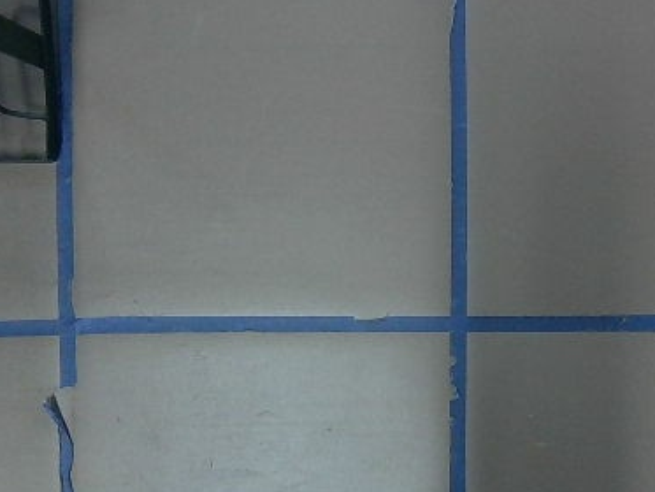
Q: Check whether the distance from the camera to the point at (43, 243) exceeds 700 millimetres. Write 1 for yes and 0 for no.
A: 0
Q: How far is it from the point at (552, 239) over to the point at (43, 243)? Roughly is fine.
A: ~32 centimetres
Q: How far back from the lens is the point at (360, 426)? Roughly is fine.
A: I'd estimate 50 centimetres.
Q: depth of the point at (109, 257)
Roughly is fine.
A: It's roughly 52 centimetres from the lens.
